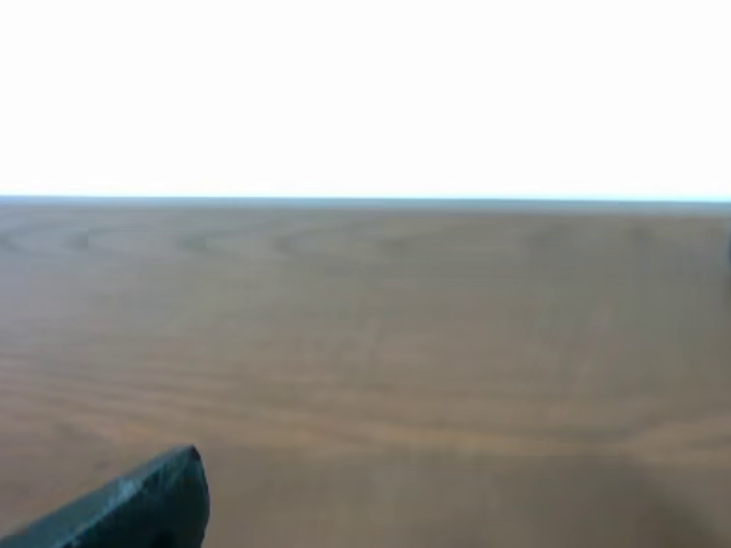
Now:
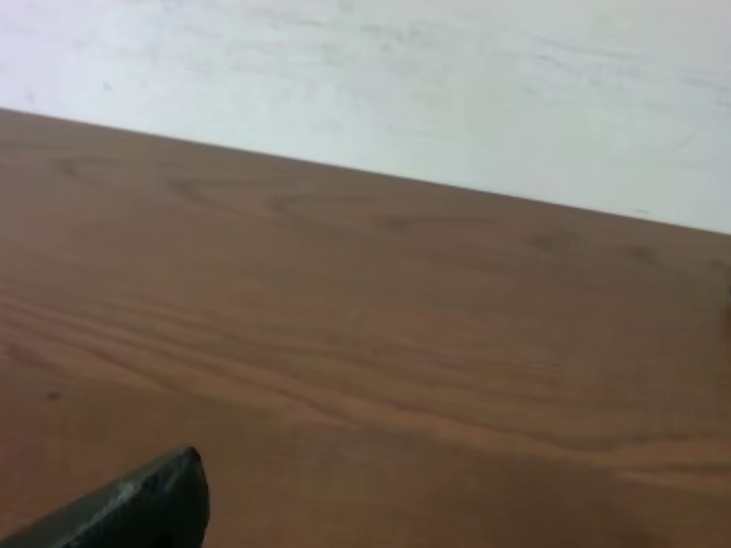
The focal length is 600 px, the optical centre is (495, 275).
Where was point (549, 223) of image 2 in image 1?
[544, 220]
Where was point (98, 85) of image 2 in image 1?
[94, 158]
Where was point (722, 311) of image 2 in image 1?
[724, 282]
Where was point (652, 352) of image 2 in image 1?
[659, 333]
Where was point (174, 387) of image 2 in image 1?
[208, 439]
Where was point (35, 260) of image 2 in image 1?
[63, 338]
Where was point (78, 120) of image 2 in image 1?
[80, 194]
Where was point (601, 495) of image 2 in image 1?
[624, 482]
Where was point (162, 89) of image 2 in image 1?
[155, 151]
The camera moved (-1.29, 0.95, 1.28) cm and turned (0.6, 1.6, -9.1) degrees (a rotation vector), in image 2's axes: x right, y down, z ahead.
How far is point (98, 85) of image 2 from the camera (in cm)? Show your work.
Match in image 1: (94, 158)
Lens distortion: small
Corrected for the turn = (94, 158) rotated by (-0.6, -1.6, 9.1) degrees = (94, 98)
Shift in y = 98 - 85 = 13 px
Pixels from centre = 98 - 275 = -177 px
Depth = (focal length · move down - pixels from centre · move ahead) / shift = (600 · 0.95 - (-177) · 1.28) / 13 = (570 - (-226.56)) / 13 = 796.56 / 13 = 61.3 cm
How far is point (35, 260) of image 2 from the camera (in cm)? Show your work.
Match in image 1: (63, 338)
Lens distortion: small
Corrected for the turn = (63, 338) rotated by (-0.6, -1.6, 9.1) degrees = (32, 274)
Shift in y = 274 - 260 = 14 px
Pixels from centre = 274 - 275 = -1 px
Depth = (focal length · move down - pixels from centre · move ahead) / shift = (600 · 0.95 - (-1) · 1.28) / 14 = (570 - (-1.28)) / 14 = 571.28 / 14 = 40.8 cm
